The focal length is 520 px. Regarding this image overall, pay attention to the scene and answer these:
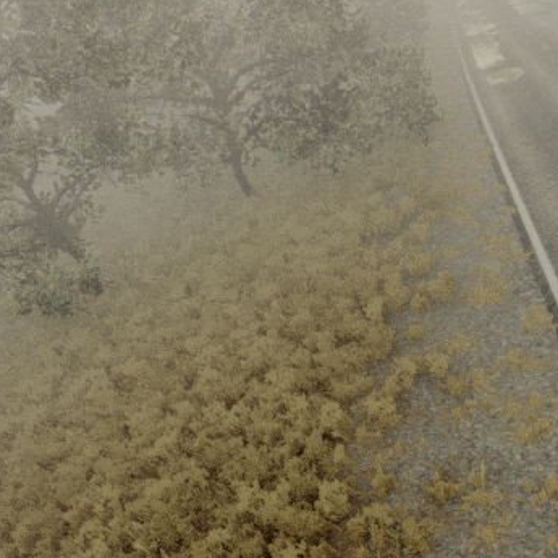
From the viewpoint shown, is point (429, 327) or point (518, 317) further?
point (429, 327)

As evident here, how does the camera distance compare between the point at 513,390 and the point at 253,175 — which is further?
the point at 253,175

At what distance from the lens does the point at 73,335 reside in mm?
14844

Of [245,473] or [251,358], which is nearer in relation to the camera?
[245,473]

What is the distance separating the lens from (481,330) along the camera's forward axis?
8.91m

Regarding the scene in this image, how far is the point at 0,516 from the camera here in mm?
8886

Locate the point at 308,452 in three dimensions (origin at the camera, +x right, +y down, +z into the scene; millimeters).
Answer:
(455, 2684, 7676)

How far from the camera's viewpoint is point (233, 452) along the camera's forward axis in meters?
8.53

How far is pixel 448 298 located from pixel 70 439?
812 cm

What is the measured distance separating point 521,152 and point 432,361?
31.1ft

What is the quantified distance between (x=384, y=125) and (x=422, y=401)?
16.0 m

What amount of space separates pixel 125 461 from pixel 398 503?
5326 mm

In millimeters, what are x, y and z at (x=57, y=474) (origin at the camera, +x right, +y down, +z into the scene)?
(-3937, 3566, 9443)

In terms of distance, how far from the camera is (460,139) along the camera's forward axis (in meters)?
18.5

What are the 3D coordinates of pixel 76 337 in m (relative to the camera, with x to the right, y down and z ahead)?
(-5.48, 1.73, 15.02)

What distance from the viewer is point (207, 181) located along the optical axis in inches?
941

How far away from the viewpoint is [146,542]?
7702 millimetres

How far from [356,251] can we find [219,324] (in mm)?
4064

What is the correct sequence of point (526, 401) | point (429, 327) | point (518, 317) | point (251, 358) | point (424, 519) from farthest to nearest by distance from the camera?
point (251, 358) > point (429, 327) > point (518, 317) > point (526, 401) > point (424, 519)

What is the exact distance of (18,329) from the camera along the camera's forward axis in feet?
57.9

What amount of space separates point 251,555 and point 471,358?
4.69 m

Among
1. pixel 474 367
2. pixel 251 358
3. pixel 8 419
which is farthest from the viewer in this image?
pixel 8 419

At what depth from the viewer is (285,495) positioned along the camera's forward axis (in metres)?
6.93
